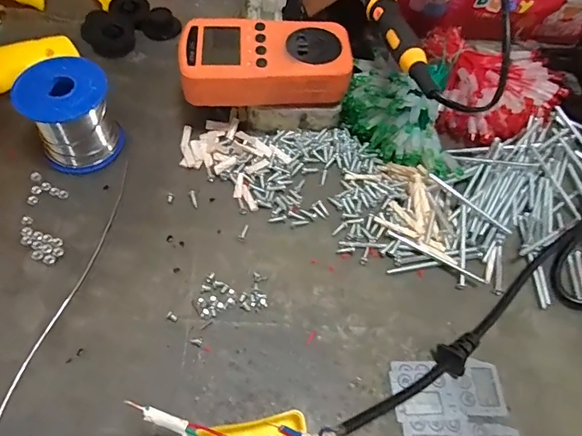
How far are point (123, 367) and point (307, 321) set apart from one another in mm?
120

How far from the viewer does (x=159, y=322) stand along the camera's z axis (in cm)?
28.0

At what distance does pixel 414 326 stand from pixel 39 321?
24.4cm

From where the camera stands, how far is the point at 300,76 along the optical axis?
320mm

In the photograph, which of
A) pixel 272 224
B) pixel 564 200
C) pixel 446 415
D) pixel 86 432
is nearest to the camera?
pixel 86 432

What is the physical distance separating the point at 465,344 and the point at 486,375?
0.027 metres

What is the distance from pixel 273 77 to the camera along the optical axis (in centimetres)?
31.5

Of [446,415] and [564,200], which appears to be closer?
[446,415]

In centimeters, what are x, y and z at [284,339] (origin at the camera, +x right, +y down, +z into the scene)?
(-0.5, 7.9, 28.6)

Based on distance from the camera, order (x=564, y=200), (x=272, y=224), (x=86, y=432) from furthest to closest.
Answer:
(x=564, y=200), (x=272, y=224), (x=86, y=432)

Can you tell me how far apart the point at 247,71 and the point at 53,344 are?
0.733ft

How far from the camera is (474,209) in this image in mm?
344

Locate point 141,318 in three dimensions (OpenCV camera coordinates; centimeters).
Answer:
(-9.7, 6.6, 27.9)

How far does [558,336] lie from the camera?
0.308 m

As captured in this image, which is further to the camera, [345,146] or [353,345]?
[345,146]

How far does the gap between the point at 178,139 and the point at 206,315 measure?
0.498ft

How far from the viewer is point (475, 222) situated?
340 mm

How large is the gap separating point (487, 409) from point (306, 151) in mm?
217

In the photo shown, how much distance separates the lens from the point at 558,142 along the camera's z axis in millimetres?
389

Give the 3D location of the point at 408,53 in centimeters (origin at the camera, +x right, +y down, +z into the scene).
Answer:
(7.7, -10.9, 29.6)

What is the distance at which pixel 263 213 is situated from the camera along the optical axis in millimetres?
330

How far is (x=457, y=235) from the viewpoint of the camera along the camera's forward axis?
1.089 feet
